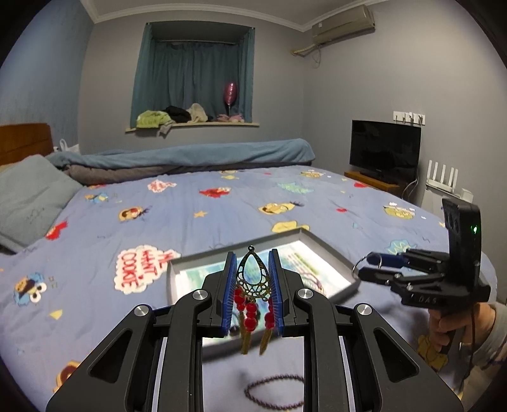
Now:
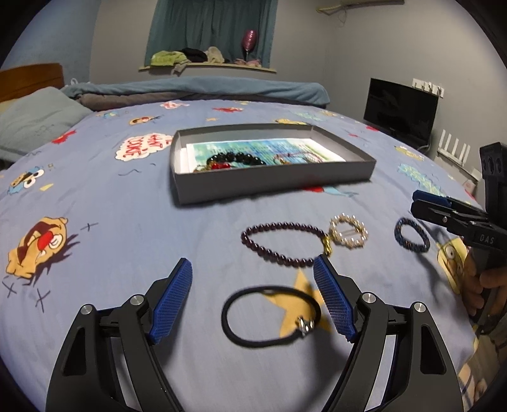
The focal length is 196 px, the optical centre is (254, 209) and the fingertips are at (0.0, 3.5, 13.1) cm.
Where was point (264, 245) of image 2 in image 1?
[261, 397]
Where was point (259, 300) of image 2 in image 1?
out of view
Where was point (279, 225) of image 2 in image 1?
[272, 378]
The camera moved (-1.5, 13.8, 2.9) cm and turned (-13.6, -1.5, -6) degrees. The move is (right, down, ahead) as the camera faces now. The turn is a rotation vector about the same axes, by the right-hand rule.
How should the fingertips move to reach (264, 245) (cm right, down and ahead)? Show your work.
Match in image 1: (261, 397)
Lens distortion: too large to triangulate
Depth ~ 15.4 cm
Right of the camera = (x - centre x) * depth / focal length = (264 - 254) * 15.4 / 196 = 0.8 cm
Down from the camera = (y - centre y) * depth / focal length = (245 - 209) * 15.4 / 196 = 2.8 cm
Offset = (right, down, depth) - fingertips = (0.8, 2.8, 15.4) - (0.0, 3.5, 13.1) = (0.8, -0.7, 2.3) cm
Between the fingers? no
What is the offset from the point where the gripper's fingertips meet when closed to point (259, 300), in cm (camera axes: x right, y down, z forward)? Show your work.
Match in image 1: out of view, so can't triangulate
Depth ~ 11.4 cm
Right of the camera ~ 0.3 cm
Down from the camera ~ 5.8 cm
Offset = (right, down, depth) - fingertips = (0.3, 5.8, 11.4) - (0.0, 3.5, 13.1) = (0.3, 2.3, -1.7) cm
Between the fingers? maybe
